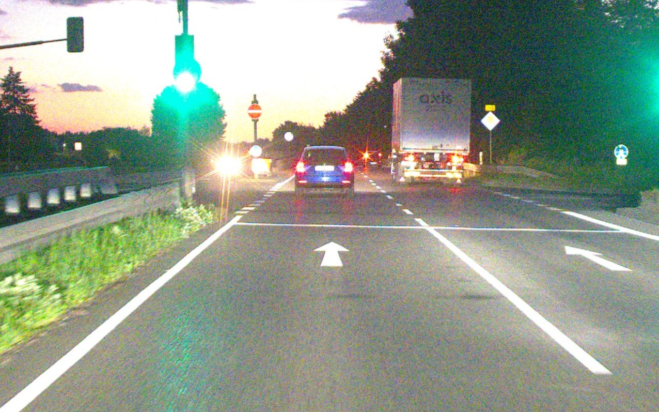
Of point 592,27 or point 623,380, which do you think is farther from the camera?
point 592,27

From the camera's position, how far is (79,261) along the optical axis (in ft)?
54.7

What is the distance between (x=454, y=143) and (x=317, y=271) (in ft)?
143

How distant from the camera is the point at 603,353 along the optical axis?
13.0 metres

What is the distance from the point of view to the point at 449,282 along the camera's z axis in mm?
19152

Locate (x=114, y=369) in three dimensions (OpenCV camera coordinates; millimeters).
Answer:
(-1420, 1068, 11715)

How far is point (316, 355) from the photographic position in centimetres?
1264

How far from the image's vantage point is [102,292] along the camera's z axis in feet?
54.0

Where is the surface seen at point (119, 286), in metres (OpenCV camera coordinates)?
(-2.09, 0.80, 17.65)

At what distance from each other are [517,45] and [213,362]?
66.3 meters

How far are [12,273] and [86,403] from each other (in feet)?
17.8

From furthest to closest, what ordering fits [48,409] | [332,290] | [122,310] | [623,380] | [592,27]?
[592,27] > [332,290] > [122,310] > [623,380] > [48,409]

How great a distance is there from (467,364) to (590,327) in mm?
2577

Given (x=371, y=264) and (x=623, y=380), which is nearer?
(x=623, y=380)

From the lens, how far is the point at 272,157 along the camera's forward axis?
226ft

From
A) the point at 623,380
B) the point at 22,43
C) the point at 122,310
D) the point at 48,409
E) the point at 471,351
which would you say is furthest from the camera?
the point at 22,43

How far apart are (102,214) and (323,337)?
7.30 m

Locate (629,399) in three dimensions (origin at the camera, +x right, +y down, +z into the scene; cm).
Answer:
(181, 116, 1070)

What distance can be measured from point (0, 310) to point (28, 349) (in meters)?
0.35

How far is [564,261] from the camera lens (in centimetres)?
2283

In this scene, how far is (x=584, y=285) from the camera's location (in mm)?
19096

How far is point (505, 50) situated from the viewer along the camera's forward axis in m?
77.7

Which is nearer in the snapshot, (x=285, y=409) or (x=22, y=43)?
(x=285, y=409)
